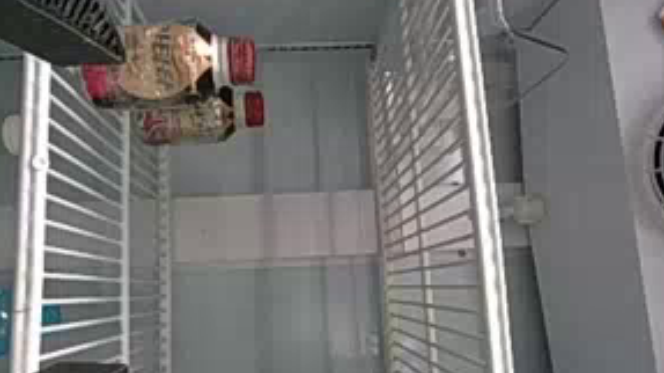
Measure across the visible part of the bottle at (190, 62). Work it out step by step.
Real size ≈ 12.8 cm
Edge pixels: (83, 71), (256, 57)
Size in pixels = √((256 − 83)² + (71 − 57)²) = 174 px
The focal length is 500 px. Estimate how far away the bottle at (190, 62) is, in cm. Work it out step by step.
Depth = focal length × real size / size in pixels = 500 × 12.8 / 174 = 36.8 cm
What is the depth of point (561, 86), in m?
0.571
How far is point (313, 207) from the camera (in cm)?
65.1
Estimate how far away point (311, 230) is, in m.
0.647
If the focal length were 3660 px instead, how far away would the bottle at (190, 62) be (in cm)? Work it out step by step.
Depth = focal length × real size / size in pixels = 3660 × 12.8 / 174 = 269.2 cm
